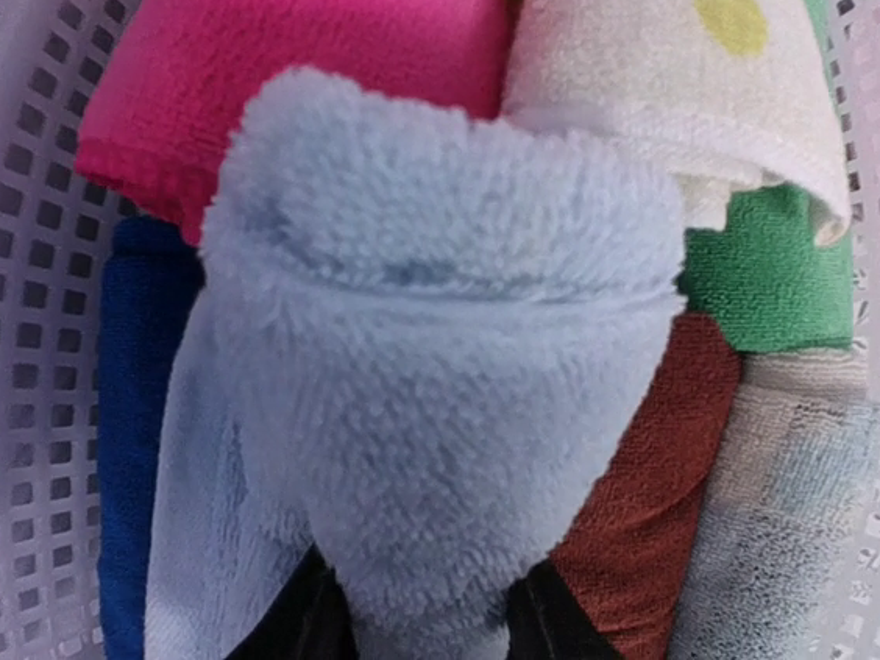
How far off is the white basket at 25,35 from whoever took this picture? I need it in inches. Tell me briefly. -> 3.7 in from the camera.
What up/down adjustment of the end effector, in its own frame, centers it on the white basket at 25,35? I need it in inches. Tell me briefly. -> Looks like 3.9 in up.
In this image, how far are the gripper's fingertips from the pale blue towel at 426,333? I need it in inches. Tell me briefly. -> roughly 2.3 in
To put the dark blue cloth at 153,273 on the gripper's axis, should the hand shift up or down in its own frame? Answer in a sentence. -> It's up.
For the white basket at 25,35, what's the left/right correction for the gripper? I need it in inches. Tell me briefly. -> Just about 3.8 in left.
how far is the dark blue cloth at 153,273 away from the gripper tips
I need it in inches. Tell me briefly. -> About 3.5 in.
